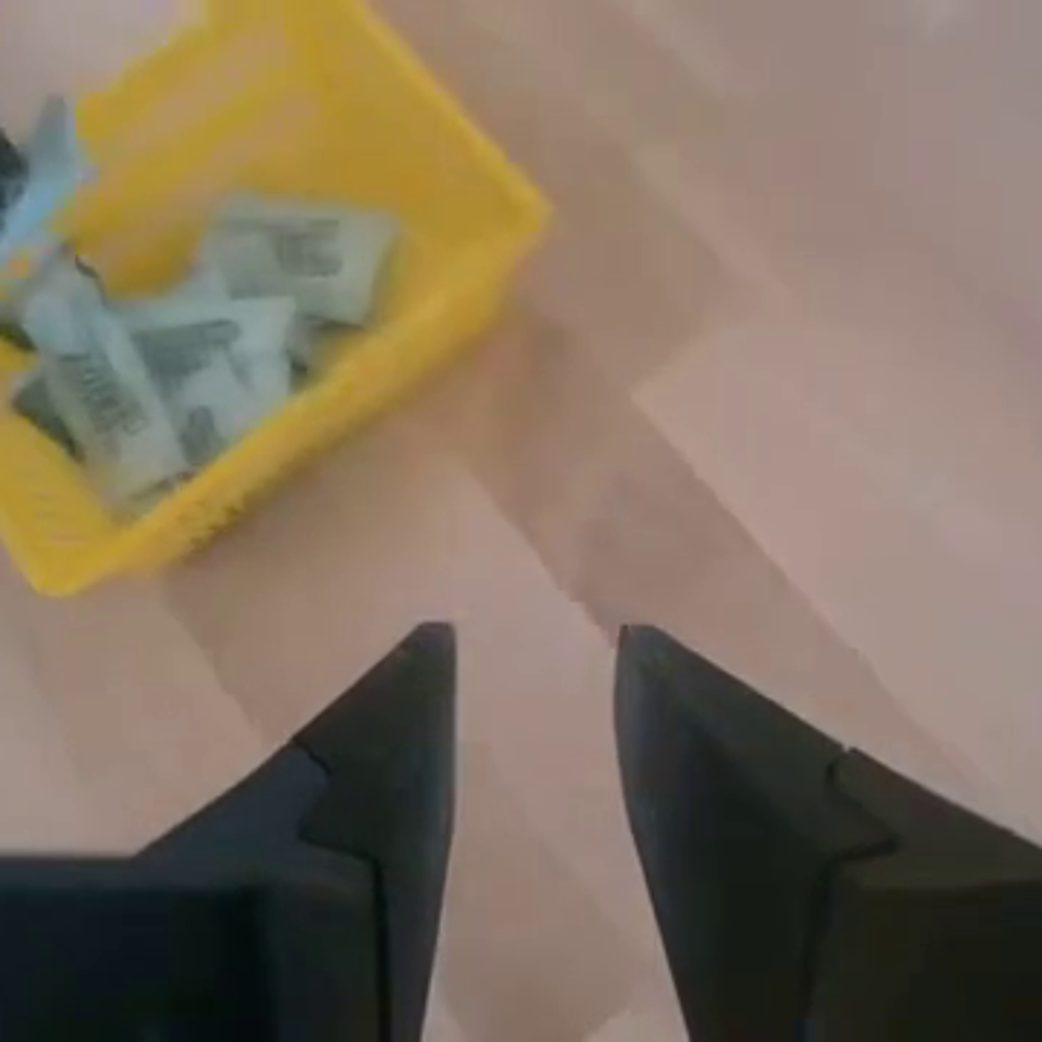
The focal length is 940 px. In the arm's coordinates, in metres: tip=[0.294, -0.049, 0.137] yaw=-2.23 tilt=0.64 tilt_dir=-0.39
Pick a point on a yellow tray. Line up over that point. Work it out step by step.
Yellow tray: at (287, 102)
Where the gripper would land: (590, 724)
Gap right in the image ≈ -0.082 m
Gap up in the image ≈ 0.183 m
Image right, in the arm's axes = (cos(yaw), sin(yaw)) = (cos(-2.23), sin(-2.23)) = (-0.612, -0.790)
Image up, in the arm's axes = (-sin(yaw), cos(yaw)) = (0.790, -0.612)
Move = gap right · image right + gap up · image up = -0.082 · (-0.612, -0.790) + 0.183 · (0.790, -0.612) = (0.195, -0.047) m
Target = tip + move = (0.294, -0.049) + (0.195, -0.047) = (0.489, -0.096) m
Distance to move = √(0.195² + (-0.047)²) = 0.201 m
Lined up before moving (within 0.02 m)? 0.201 ≥ 0.02, so no
